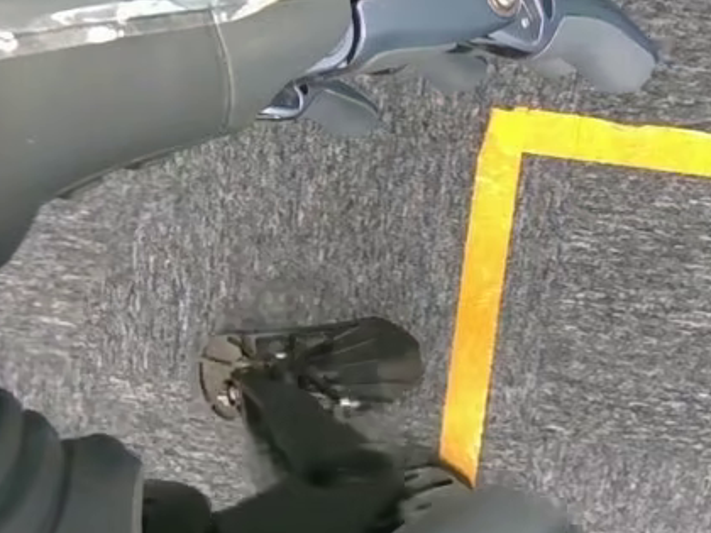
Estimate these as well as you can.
farthest of the spot at pixel (149, 315) and the spot at pixel (676, 7) ... the spot at pixel (149, 315)
farthest of the spot at pixel (53, 293) and the spot at pixel (551, 256) ... the spot at pixel (53, 293)
the spot at pixel (273, 193) camera range ... 28.7 inches
